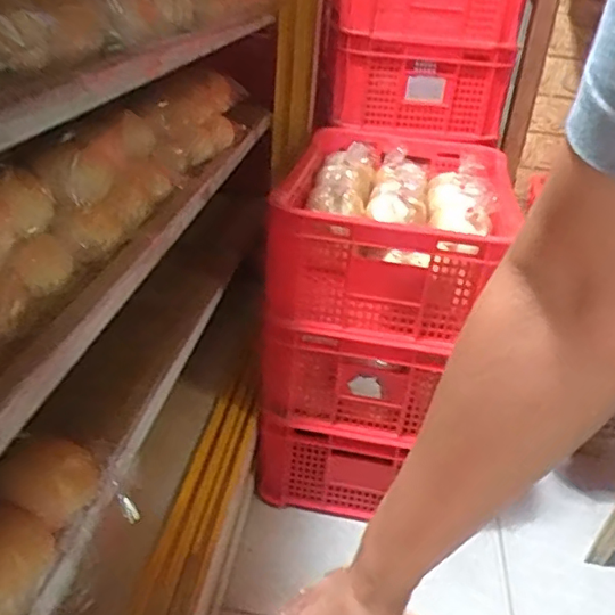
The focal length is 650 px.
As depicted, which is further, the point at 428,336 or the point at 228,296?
the point at 228,296

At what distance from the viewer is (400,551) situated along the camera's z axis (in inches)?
14.55

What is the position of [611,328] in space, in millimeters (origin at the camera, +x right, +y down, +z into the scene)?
(130, 9, 280)

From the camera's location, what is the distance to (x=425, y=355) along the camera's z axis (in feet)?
3.138

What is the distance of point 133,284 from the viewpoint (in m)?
0.628

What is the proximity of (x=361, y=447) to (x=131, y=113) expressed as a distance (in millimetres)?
614

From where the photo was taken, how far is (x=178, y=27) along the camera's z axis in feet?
2.265

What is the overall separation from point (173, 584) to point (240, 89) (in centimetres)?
70.8

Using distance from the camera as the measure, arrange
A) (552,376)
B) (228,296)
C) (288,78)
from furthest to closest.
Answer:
(288,78) → (228,296) → (552,376)

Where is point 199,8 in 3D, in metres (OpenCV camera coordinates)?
(-0.125, -0.346, 0.756)

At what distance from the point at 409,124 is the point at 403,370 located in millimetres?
538

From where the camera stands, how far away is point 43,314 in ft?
1.680

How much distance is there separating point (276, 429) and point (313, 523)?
0.592ft

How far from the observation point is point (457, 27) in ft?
4.028

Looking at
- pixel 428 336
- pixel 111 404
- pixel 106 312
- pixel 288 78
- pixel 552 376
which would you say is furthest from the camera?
pixel 288 78

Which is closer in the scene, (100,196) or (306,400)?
(100,196)

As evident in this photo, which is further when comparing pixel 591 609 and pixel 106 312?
pixel 591 609

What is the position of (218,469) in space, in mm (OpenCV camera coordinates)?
(-127, 231, 932)

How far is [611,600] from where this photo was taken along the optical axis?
39.05 inches

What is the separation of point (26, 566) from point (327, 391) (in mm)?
563

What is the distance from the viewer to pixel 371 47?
1242 millimetres

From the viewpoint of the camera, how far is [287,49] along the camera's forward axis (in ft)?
3.755

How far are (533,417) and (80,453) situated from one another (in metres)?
0.426
